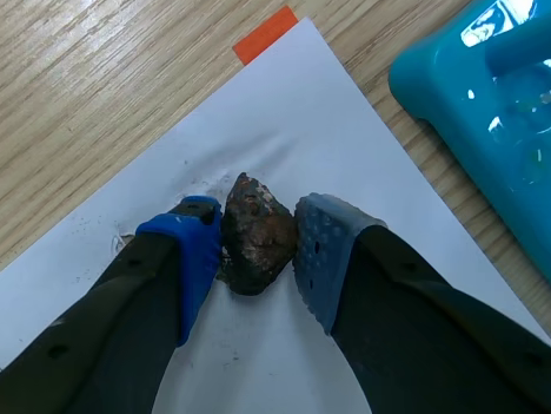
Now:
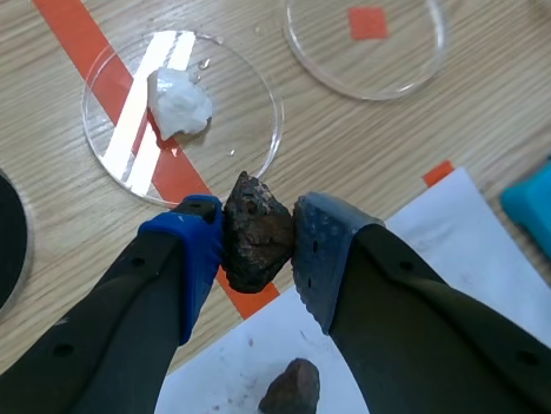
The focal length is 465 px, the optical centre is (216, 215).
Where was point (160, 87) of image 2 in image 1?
out of view
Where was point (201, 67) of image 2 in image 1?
out of view
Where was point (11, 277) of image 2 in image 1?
out of view
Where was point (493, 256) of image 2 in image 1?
[369, 184]
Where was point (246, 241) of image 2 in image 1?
moved
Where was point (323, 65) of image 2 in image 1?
out of view
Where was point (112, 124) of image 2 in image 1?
out of view
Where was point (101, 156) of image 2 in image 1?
out of view
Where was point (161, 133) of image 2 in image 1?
out of view
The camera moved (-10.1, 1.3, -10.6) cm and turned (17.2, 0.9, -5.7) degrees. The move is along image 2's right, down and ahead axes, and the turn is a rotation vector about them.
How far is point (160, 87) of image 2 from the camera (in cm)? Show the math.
In image 1: out of view, so can't triangulate
Depth by eye ≈ 21.0 cm
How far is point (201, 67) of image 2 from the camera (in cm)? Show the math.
In image 1: out of view, so can't triangulate
Depth by eye ≈ 23.3 cm
